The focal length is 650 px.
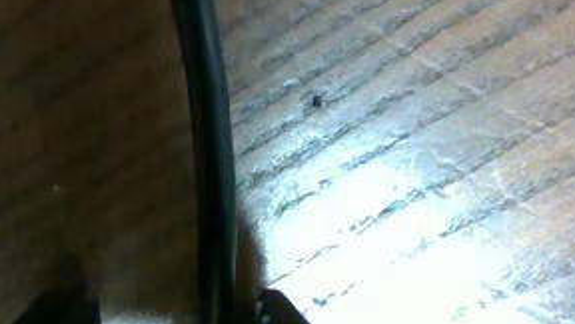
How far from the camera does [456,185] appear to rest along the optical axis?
0.333 feet

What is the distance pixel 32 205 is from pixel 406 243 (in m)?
0.06

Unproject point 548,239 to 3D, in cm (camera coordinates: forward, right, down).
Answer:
(11.0, 3.9, 1.1)

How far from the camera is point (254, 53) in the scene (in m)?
0.08

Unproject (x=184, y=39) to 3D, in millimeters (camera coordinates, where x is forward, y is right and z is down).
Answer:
(80, -13, -15)

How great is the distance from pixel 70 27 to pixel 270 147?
32 mm

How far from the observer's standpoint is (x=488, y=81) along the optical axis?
0.10 m

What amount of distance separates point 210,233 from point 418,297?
3.6 centimetres

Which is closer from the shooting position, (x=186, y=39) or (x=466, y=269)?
(x=186, y=39)

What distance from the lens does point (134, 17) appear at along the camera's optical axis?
78mm

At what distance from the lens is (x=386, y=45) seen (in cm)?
8.9

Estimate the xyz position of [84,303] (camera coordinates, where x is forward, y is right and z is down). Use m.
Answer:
(0.088, -0.028, 0.019)

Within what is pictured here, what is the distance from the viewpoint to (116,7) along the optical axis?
0.08 meters

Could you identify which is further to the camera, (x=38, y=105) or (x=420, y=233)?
(x=420, y=233)

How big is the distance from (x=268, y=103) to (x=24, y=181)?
3.4 centimetres

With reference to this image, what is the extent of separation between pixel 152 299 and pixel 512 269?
0.06 metres

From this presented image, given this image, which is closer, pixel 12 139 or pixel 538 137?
pixel 12 139

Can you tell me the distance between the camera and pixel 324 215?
0.321ft

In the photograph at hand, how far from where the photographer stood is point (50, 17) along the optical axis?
7.5 cm

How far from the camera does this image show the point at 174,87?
83mm
